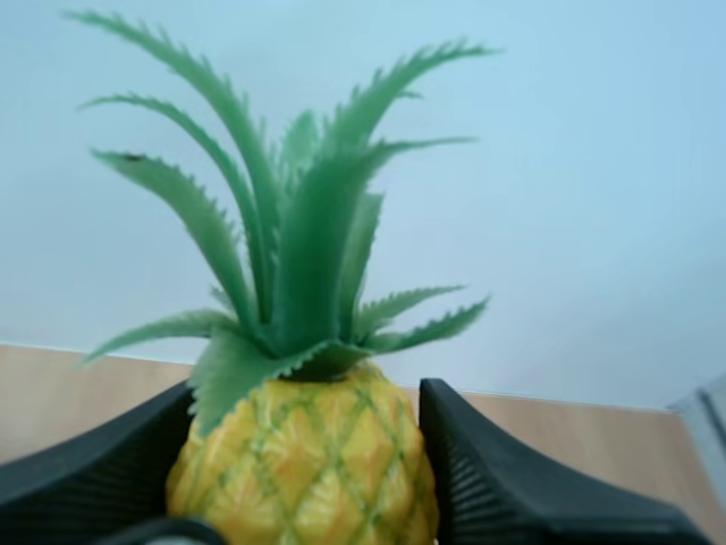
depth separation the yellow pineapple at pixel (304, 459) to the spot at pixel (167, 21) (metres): 0.10
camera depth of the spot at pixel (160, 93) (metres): 0.21
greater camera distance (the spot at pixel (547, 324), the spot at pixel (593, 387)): spot at pixel (593, 387)
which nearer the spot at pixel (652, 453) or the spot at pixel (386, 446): spot at pixel (386, 446)
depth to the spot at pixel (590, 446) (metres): 0.43
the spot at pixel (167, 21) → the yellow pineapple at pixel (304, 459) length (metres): 0.19
